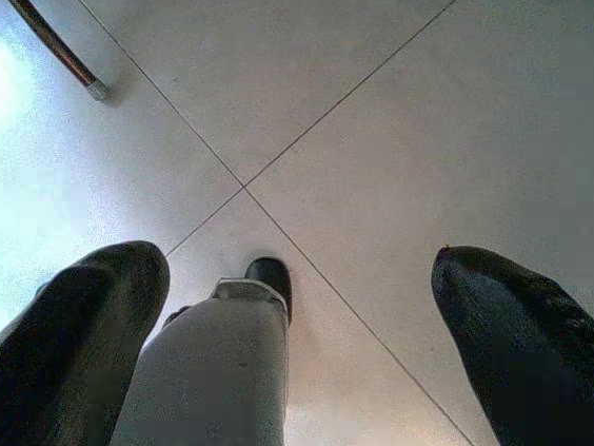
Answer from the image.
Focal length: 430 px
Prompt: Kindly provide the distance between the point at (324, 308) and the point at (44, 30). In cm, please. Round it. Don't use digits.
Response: forty-nine centimetres

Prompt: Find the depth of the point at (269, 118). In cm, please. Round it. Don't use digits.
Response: sixty-one centimetres

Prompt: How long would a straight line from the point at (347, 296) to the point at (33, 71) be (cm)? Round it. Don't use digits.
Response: fifty-seven centimetres

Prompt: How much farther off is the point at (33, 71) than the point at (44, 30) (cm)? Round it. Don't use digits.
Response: fifteen centimetres

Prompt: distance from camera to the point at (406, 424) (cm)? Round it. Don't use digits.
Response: sixty-one centimetres

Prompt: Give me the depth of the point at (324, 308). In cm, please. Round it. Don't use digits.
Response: sixty-one centimetres

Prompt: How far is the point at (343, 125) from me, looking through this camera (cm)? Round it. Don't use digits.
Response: sixty-one centimetres

